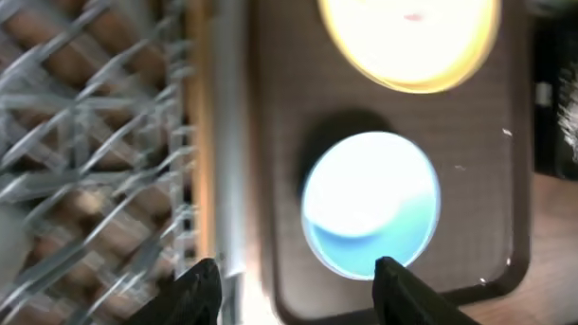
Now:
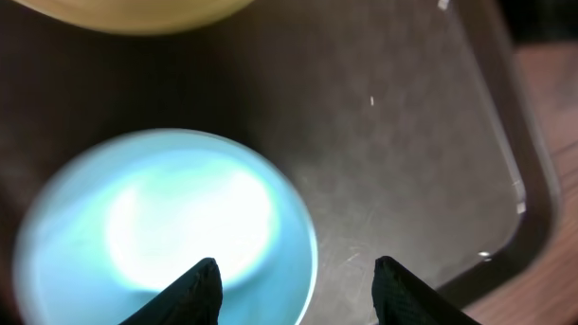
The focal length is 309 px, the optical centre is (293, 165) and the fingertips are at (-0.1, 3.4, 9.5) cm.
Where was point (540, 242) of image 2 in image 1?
[517, 283]
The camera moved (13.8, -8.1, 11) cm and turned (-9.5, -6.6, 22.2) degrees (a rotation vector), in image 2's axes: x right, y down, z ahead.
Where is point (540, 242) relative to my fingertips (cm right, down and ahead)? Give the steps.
In image 1: (517, 283)
Lens distortion: small
Without the rotation = (517, 283) rotated by (9.5, 6.6, -22.2) degrees = (590, 132)
Parallax in y = 132 - 242 = -110 px
Pixels from centre = 132 - 165 = -33 px
Depth = (focal length * move down - pixels from centre * move ahead) / parallax = (309 * (-8.1) - (-33) * 11) / (-110) = (-2502.9 - (-363)) / (-110) = -2139.9 / (-110) = 19.5 cm
Right of the camera ≈ 15.8 cm
Down from the camera ≈ 4.9 cm
Offset = (right, down, depth) - fingertips = (15.8, 4.9, 19.5) - (-0.1, 3.4, 9.5) = (15.9, 1.5, 10.0) cm
Would closing now pinch that exact spot? no
